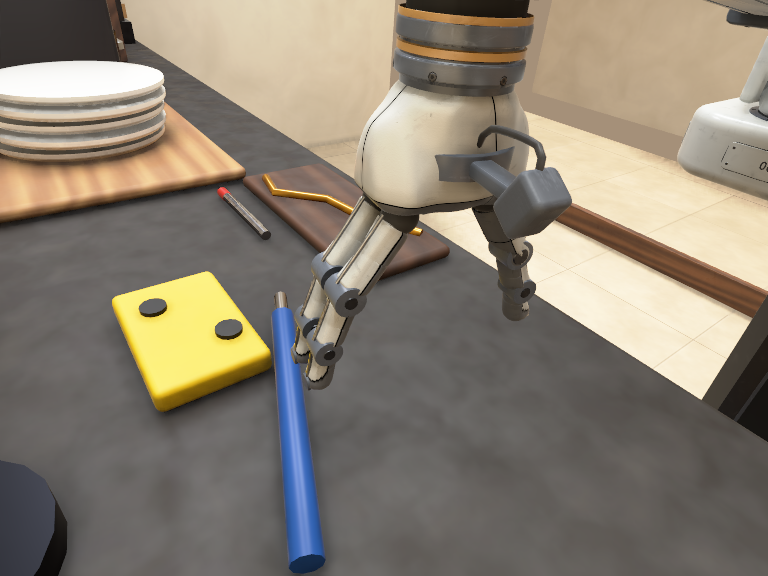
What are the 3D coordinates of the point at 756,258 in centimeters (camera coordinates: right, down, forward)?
(193.4, -15.3, 252.1)

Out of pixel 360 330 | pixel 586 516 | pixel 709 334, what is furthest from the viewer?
pixel 709 334

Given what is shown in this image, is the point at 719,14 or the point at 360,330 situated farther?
the point at 719,14

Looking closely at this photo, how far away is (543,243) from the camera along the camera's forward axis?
8.231ft

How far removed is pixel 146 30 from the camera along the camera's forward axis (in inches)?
100.52

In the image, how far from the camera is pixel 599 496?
1.048ft

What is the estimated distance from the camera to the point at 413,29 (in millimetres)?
199

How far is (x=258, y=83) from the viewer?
303.3 centimetres

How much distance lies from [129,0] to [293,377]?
2851 millimetres

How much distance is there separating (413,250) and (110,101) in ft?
1.518

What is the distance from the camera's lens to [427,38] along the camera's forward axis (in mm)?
196

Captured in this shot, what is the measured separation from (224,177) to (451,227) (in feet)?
6.587

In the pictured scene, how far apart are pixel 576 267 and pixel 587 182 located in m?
1.197

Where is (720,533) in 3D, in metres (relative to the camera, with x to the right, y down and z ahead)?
(0.210, 0.153, 0.304)

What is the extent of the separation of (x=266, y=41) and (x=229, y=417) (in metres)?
3.089

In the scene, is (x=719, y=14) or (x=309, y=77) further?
(x=719, y=14)

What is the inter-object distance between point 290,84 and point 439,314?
10.100 feet

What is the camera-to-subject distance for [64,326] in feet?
1.386

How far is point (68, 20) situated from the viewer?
859mm

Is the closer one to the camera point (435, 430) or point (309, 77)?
point (435, 430)

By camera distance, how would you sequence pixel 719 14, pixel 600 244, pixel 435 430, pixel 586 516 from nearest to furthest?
pixel 586 516 → pixel 435 430 → pixel 600 244 → pixel 719 14

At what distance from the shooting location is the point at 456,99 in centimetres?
20.6

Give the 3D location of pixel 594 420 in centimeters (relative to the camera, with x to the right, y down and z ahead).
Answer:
(16.2, 10.2, 37.3)
